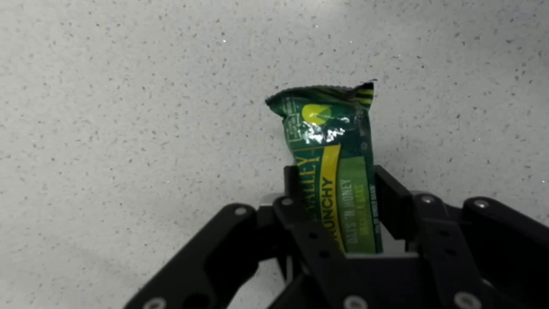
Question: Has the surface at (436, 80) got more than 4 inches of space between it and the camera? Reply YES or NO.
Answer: YES

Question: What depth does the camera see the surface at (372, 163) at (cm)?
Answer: roughly 15.1 centimetres

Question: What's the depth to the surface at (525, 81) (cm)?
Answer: roughly 19.6 centimetres

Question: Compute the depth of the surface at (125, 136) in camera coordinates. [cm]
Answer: roughly 23.3 centimetres

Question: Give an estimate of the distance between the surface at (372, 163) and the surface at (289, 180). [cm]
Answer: roughly 4.0 centimetres

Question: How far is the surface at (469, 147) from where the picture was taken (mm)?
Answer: roughly 205 millimetres

